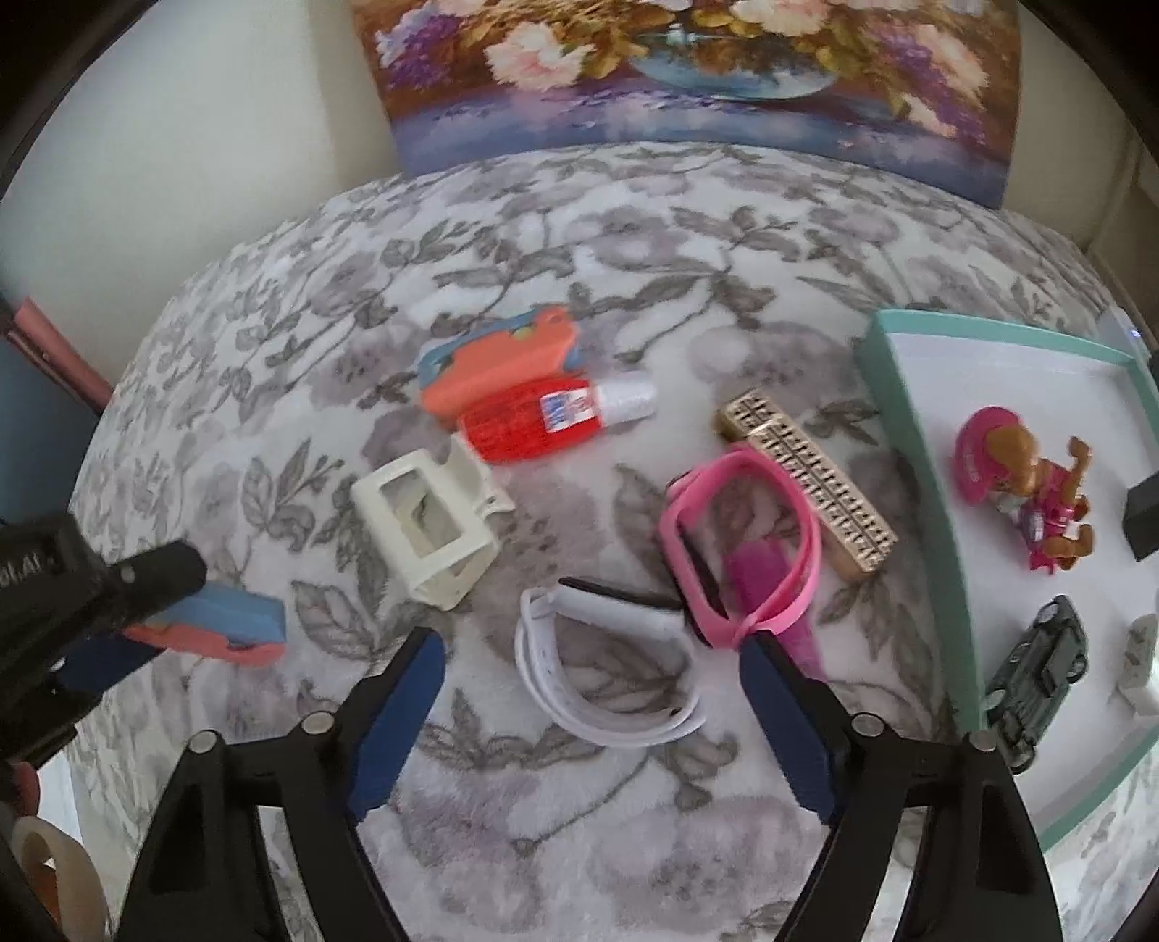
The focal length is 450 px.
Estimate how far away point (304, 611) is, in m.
0.17
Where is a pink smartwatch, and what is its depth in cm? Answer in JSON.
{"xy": [689, 495], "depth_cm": 14.9}
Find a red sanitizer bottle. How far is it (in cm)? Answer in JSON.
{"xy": [541, 417], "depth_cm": 16.1}
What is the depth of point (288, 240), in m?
0.33
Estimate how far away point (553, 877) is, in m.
0.12
